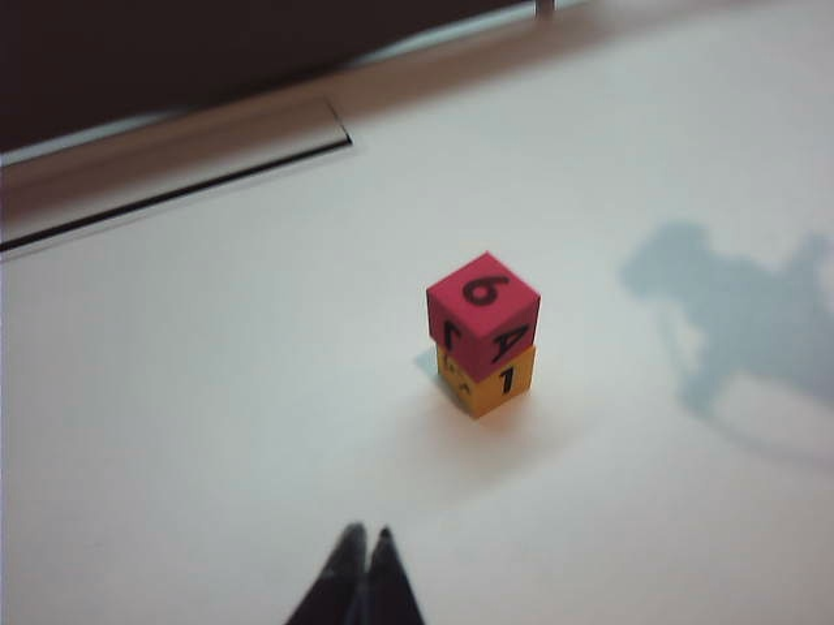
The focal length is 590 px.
How far sideways must you move the gripper to be aligned with the red foam letter block at pixel (482, 306)?
Answer:
4.0 cm right
Distance from the jaw tips to the red foam letter block at pixel (482, 306) along the approach axis?
Answer:
25.0 cm
